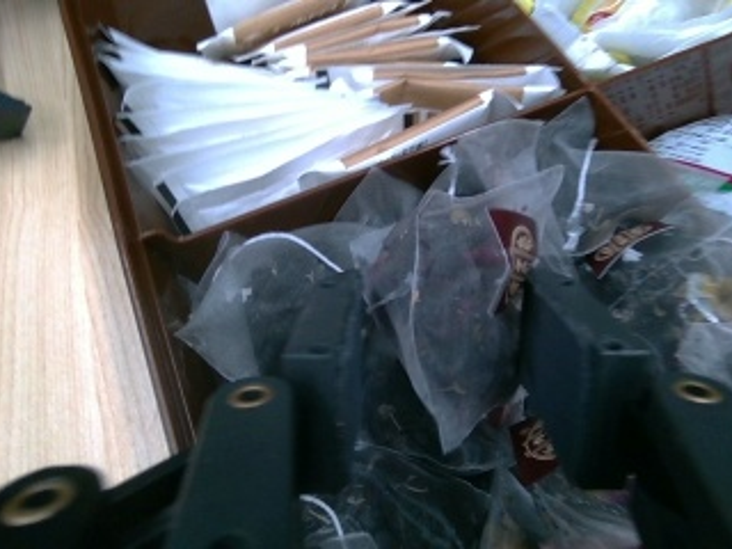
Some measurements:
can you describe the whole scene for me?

a brown box split into compartments sits on a light wood surface, seen from just behind a dark gripper. the nearest compartment is full of see-through mesh tea bags with strings and dark red tags, and the one behind it holds a row of white and brown paper packets. more packaged items are partly visible in the compartments at the right.

distance from camera to the spot at (321,56) (millimetres)?

The camera is separated from the spot at (321,56) by 163 millimetres.

What's the camera depth reading for the spot at (591,277) (millimetres)?

From where the picture was taken, the spot at (591,277) is about 116 millimetres away.

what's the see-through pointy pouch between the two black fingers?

it looks like a mesh tea bag.

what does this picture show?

a black two-fingered gripper reaching over a brown compartment box filled with tea bags and paper packets.

Who's closer to the camera, the divided tray @ (149,259) or the spot at (707,486)?

Between the divided tray @ (149,259) and the spot at (707,486), the lens is nearest to the spot at (707,486).

